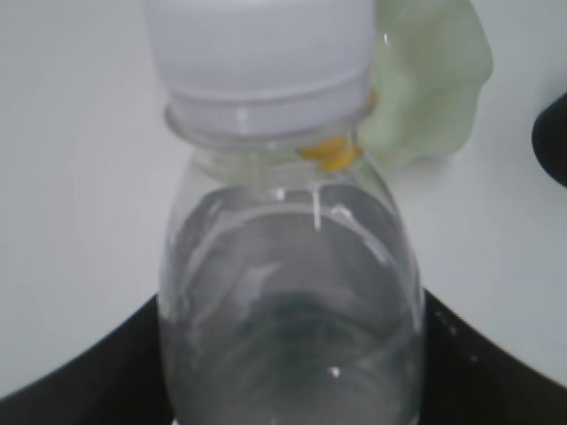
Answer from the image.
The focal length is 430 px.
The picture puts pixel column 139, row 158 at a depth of 319 millimetres.
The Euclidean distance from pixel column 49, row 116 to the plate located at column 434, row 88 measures 286 millimetres.
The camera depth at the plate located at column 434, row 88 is 324 millimetres.
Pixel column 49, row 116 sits 326 millimetres from the camera.
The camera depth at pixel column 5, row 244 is 294 millimetres.
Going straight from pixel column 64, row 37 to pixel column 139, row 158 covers 123 millimetres.
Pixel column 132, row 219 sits 305 millimetres from the camera.
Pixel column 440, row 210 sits 320 millimetres from the camera.
